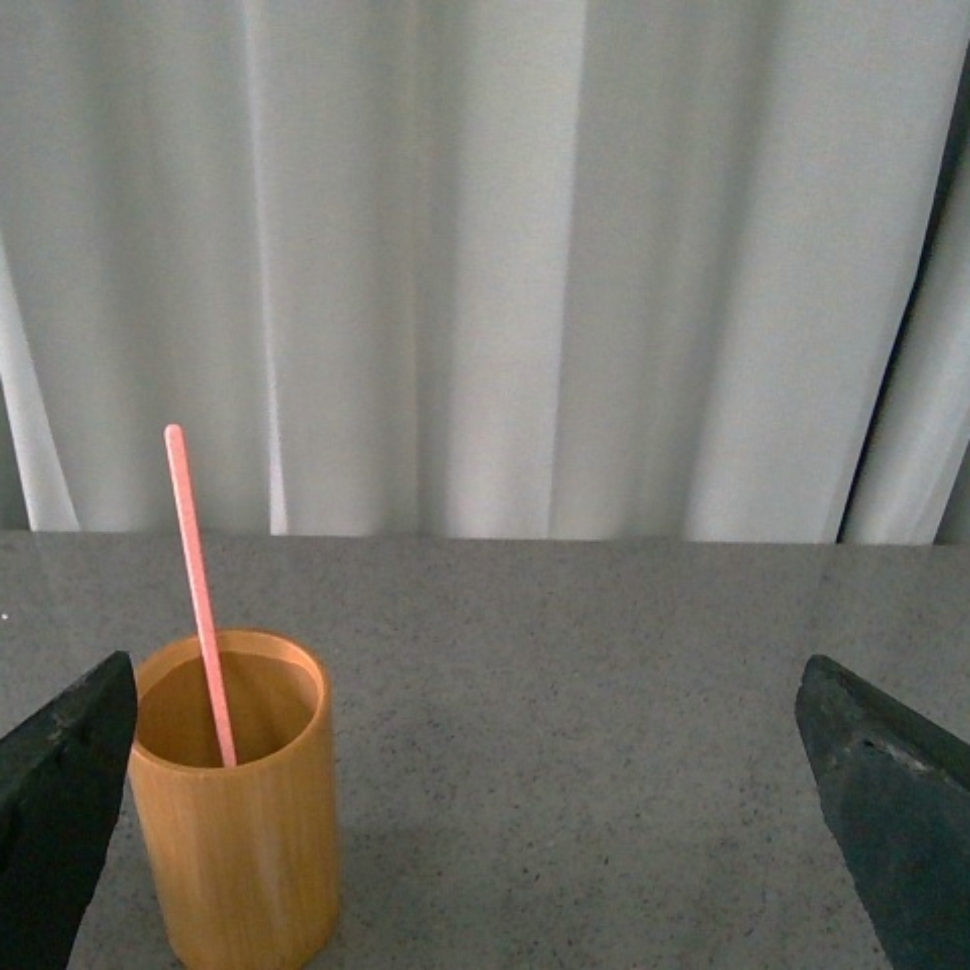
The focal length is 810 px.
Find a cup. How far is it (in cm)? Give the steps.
Pixel: (243, 839)
Edge pixels: (135, 805), (333, 795)
Size in the image = sqrt((333 - 135)^2 + (805 - 795)^2) = 198 px
Actual size ≈ 7.5 cm
Depth = focal length * actual size / size in the image = 810 * 7.5 / 198 = 30.7 cm
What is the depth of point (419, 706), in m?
0.484
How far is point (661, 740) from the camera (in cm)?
45.7
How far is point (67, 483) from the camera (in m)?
0.641
